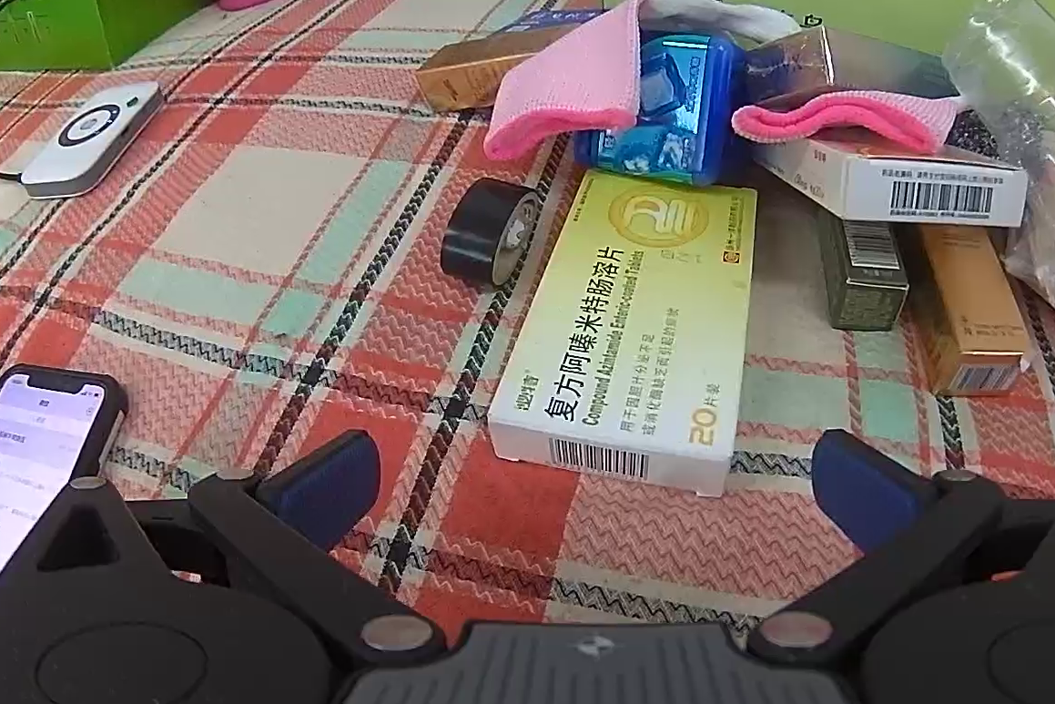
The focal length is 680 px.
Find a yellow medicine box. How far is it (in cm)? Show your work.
Pixel: (632, 329)
Edge pixels: (529, 306), (745, 346)
Span in pixels = √((745 − 529)² + (346 − 306)²) = 220 px
Physical span ≈ 6.5 cm
Distance from the camera = focal length × physical span / span in pixels = 680 × 6.5 / 220 = 20.1 cm
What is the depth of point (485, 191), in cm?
23.2
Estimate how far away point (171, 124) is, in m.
0.321
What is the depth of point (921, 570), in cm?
6.7
